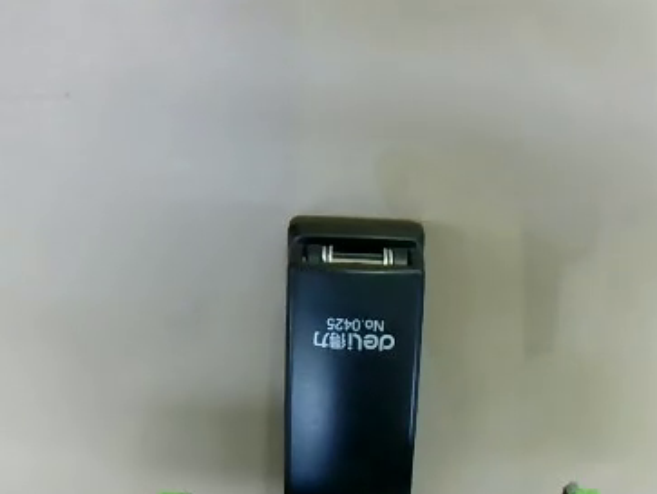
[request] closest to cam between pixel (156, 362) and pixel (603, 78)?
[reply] pixel (603, 78)
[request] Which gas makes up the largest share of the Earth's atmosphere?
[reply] Nitrogen
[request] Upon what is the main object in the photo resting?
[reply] A pale, plain surface
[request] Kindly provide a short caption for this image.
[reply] Black stapler on a pale surface
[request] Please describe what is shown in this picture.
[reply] A black Deli stapler with white lettering that appears upside down lies on a plain, pale surface and extends past the bottom edge of the picture.
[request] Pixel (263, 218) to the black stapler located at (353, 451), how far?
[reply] 0.061 metres
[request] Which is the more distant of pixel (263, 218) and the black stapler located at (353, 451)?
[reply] pixel (263, 218)
